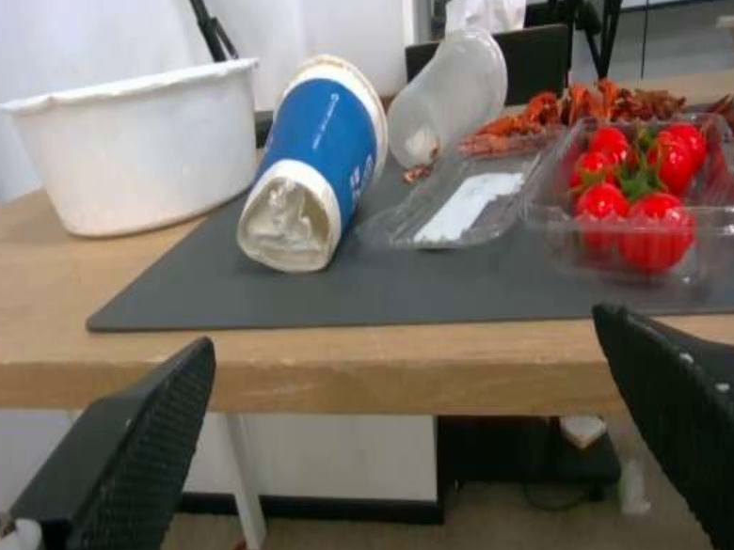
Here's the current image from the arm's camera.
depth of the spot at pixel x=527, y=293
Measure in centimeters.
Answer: Maybe 23.0cm.
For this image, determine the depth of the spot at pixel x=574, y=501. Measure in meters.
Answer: The spot at pixel x=574, y=501 sits about 1.105m away.
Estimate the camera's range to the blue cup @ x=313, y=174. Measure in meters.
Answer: 0.270m or so.
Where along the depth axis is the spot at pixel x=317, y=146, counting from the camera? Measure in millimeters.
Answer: About 284mm from the camera.
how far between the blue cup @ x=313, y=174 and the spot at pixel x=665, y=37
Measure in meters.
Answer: Around 2.780m, point to point.
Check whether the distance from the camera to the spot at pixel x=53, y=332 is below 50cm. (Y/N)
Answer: Y
